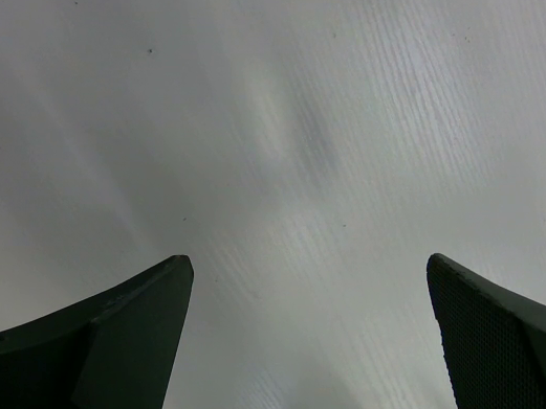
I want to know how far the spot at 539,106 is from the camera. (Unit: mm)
221
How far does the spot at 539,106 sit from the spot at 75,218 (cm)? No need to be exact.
25
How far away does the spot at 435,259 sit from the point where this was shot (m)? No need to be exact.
0.14
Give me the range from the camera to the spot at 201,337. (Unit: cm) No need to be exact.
23
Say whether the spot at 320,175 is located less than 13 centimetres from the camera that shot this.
No.
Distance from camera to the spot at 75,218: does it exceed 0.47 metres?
No.
